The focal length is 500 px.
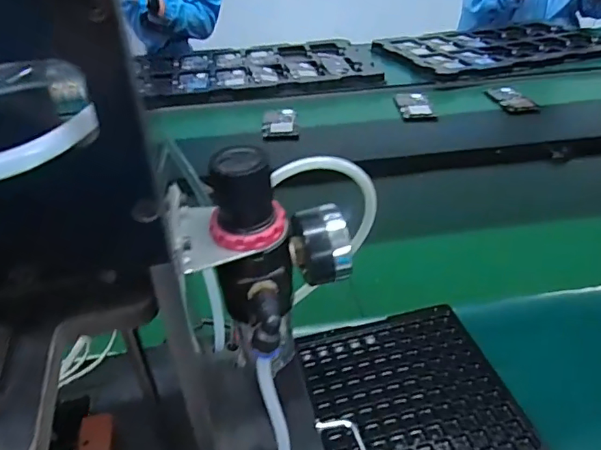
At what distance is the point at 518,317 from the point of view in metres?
0.533

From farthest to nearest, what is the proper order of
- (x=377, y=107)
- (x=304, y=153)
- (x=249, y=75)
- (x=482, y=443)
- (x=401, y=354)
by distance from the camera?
(x=249, y=75)
(x=377, y=107)
(x=304, y=153)
(x=401, y=354)
(x=482, y=443)

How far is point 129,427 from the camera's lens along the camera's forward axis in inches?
12.31

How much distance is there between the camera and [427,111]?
0.951 metres

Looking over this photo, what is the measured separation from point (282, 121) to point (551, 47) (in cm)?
72.5

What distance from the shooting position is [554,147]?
801 millimetres

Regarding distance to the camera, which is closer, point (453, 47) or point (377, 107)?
point (377, 107)

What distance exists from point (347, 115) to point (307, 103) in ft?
0.281

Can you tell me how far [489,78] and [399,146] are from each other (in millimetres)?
301

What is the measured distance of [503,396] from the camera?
39.9cm

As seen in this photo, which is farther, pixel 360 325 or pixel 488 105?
pixel 488 105

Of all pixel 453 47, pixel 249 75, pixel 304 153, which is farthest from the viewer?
pixel 453 47

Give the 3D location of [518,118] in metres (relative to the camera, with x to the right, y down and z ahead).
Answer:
(0.424, -0.208, 0.970)

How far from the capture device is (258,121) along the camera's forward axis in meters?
0.931

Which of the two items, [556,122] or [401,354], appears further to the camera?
[556,122]

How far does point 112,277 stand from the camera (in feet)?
0.718

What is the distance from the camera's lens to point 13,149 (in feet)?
0.436

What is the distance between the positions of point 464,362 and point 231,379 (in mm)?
224

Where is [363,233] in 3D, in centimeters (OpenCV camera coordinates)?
(4.0, 0.6, 31.7)

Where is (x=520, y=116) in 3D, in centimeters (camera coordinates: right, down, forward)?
(42.8, -21.0, 97.1)

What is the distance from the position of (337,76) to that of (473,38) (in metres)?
0.485

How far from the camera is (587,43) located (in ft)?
4.061

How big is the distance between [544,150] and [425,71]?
0.365 meters
